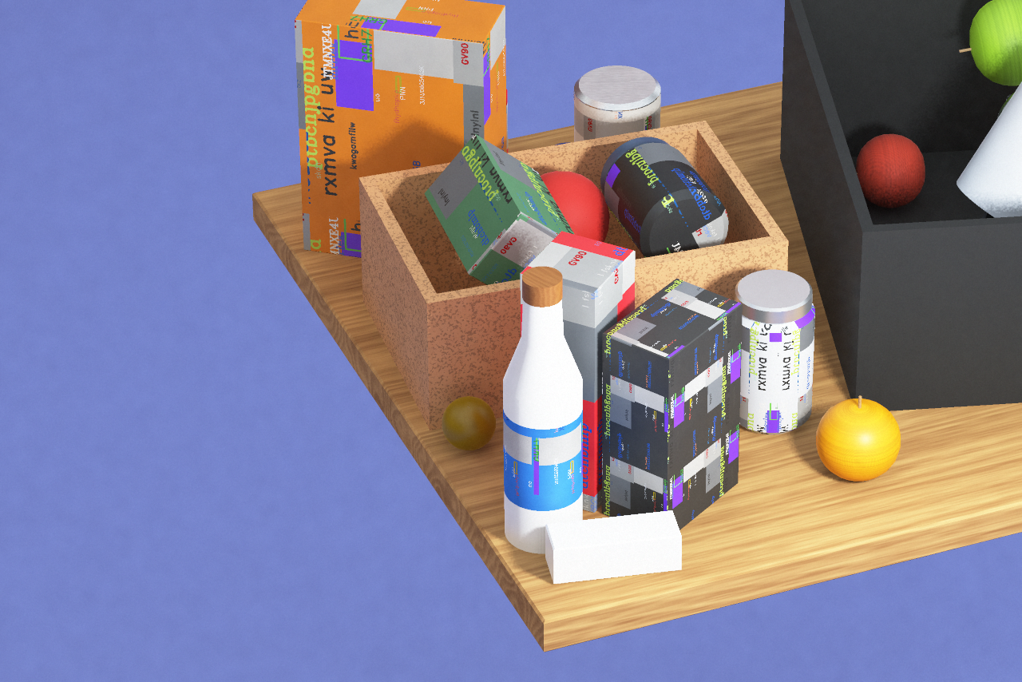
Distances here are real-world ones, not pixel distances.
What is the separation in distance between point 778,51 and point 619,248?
8.074 feet

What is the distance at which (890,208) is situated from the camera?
368.6 centimetres

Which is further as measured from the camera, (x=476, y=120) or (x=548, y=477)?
(x=476, y=120)

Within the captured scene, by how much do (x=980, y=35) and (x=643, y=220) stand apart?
375mm

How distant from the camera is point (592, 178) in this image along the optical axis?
356.5 centimetres

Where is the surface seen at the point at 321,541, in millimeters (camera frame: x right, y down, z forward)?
(-211, 222, 4769)

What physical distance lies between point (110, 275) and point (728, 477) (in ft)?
6.626

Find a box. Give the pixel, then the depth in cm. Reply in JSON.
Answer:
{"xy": [671, 404], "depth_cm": 322.1}

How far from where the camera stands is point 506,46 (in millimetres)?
5702

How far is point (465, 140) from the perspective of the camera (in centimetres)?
353.9

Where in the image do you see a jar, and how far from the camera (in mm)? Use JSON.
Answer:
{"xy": [661, 199], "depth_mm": 3419}

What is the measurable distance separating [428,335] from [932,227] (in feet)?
1.321

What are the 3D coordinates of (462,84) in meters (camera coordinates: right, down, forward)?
(-0.040, -0.210, 3.510)

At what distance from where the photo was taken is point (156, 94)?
18.383ft

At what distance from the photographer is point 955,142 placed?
12.337ft

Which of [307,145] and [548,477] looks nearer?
[548,477]

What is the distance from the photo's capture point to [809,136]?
11.761 ft

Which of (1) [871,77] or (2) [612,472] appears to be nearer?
(2) [612,472]

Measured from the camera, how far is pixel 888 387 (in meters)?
3.420
